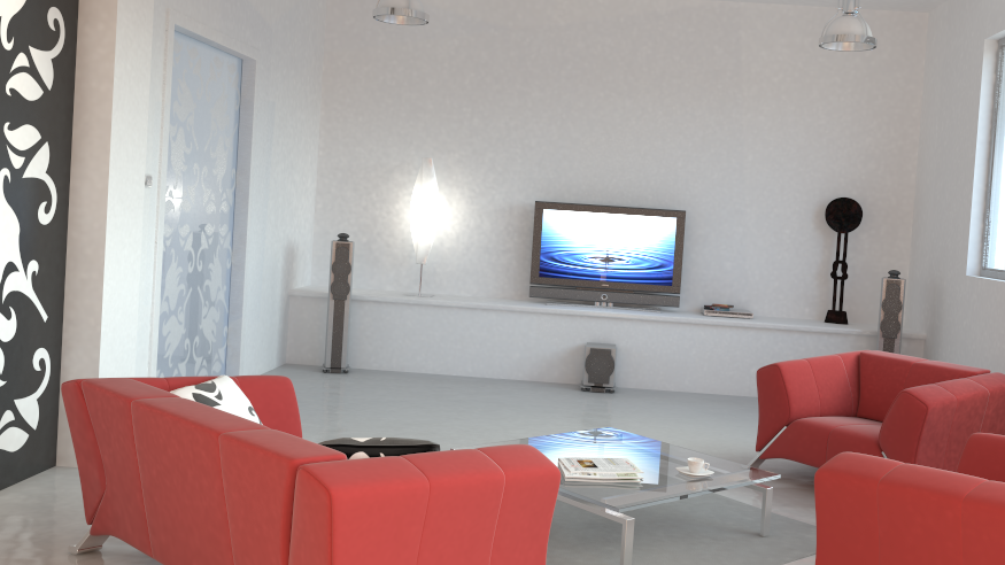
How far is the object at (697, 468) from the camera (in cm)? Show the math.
Opposite edges: (677, 470), (714, 470)
Real size ≈ 17.2 cm
Apparent size = 714 − 677 = 37 px
Focal length ≈ 1020 px
Depth = focal length × real size ÷ apparent size = 1020 × 17.2 ÷ 37 = 474.2 cm
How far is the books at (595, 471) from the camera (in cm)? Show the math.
Opposite edges: (560, 471), (642, 471)
Real size ≈ 37.2 cm
Apparent size = 642 − 560 = 82 px
Depth = focal length × real size ÷ apparent size = 1020 × 37.2 ÷ 82 = 462.7 cm
